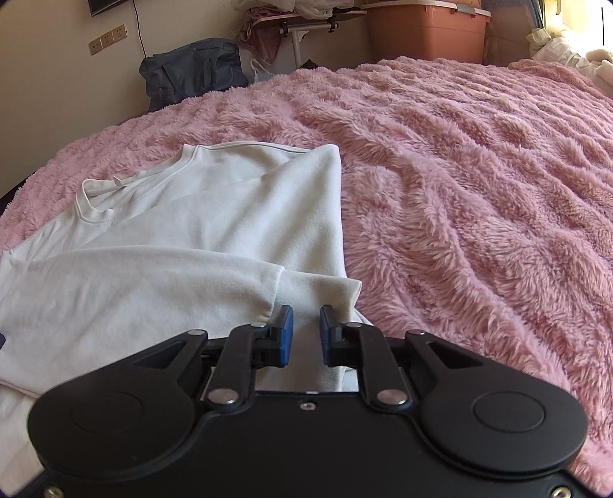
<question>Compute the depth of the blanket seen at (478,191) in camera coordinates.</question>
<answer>Around 21.8 centimetres.</answer>
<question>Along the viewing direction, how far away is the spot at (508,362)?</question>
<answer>Around 11.2 centimetres.</answer>
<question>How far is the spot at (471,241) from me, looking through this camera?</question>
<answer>Around 17.6 centimetres.</answer>
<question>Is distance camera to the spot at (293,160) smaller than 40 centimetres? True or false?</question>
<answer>True.</answer>
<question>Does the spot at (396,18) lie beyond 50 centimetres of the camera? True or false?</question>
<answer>True.</answer>
